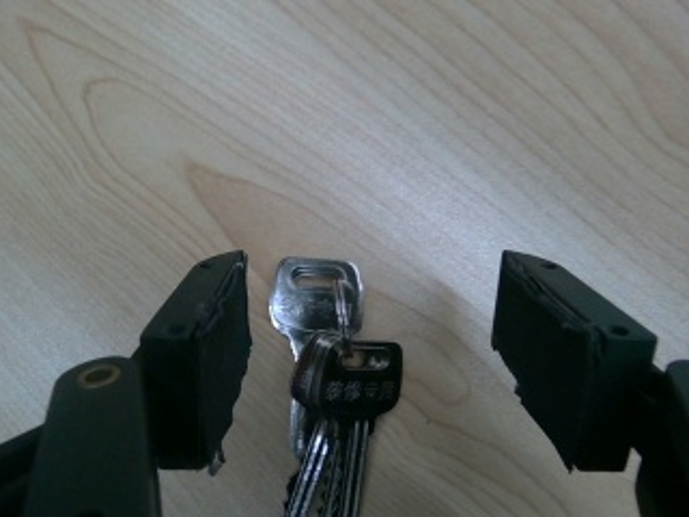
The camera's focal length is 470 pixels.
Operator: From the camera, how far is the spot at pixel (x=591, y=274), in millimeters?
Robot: around 131 millimeters
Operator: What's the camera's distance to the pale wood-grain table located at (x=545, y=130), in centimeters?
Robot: around 13.6 centimeters
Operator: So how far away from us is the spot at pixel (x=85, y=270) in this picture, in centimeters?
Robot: around 13.4 centimeters
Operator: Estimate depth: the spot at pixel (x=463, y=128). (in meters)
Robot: around 0.137 meters
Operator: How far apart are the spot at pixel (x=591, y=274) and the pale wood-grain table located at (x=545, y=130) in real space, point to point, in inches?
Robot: around 1.7 inches
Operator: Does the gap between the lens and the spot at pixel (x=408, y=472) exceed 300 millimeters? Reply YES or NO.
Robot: NO
